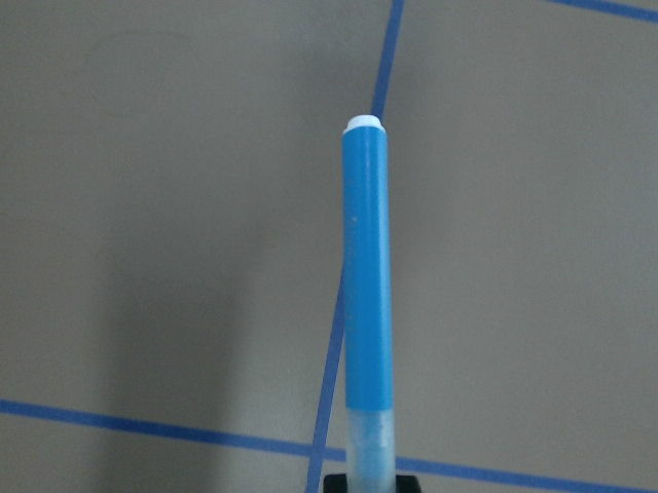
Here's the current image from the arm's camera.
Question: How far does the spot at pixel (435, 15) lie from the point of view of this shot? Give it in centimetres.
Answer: Depth: 38 cm.

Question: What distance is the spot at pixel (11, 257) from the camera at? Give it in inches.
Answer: It's roughly 14 in from the lens.

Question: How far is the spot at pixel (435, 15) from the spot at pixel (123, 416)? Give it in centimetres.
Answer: Looks like 40 cm.

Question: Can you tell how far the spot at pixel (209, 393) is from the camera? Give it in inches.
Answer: That's 14 in.

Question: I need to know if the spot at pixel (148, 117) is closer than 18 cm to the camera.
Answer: no

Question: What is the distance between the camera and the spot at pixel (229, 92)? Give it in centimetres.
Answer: Somewhere near 37 cm.

